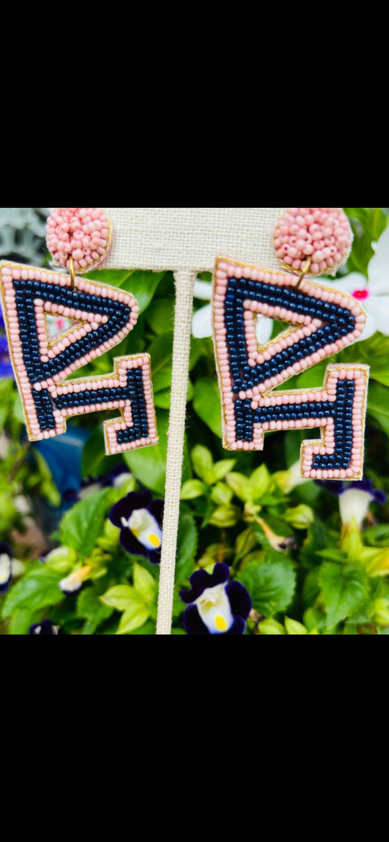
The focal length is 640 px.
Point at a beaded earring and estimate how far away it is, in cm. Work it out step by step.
Position in the image: (294, 347)
Edges: (286, 213), (306, 478)
Size in the image = √((306 − 286)² + (478 − 213)²) = 266 px
True size ≈ 7.9 cm
Distance from the camera = focal length × true size / size in the image = 640 × 7.9 / 266 = 19.0 cm
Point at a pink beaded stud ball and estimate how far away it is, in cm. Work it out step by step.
Position in the image: (313, 240)
Edges: (274, 243), (352, 237)
Size in the image = √((352 − 274)² + (243 − 237)²) = 78 px
True size ≈ 2.2 cm
Distance from the camera = focal length × true size / size in the image = 640 × 2.2 / 78 = 18.1 cm
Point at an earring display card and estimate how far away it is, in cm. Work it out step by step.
Position in the image: (190, 237)
Edges: (113, 241), (273, 233)
Size in the image = √((273 − 113)² + (241 − 233)²) = 160 px
True size ≈ 4.9 cm
Distance from the camera = focal length × true size / size in the image = 640 × 4.9 / 160 = 19.6 cm
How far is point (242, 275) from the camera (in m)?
0.18
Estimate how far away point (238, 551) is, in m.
0.26
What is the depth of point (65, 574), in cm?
26.0
